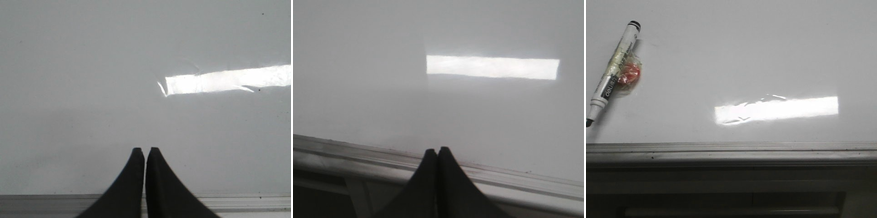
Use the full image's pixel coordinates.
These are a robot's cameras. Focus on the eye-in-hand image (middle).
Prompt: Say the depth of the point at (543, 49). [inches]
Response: about 7.6 inches

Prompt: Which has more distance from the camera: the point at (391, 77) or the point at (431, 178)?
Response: the point at (391, 77)

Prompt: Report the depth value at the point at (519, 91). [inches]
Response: about 7.5 inches

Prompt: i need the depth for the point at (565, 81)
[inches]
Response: about 7.5 inches

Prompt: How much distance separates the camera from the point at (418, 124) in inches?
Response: about 7.3 inches

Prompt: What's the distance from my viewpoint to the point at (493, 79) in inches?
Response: about 7.6 inches

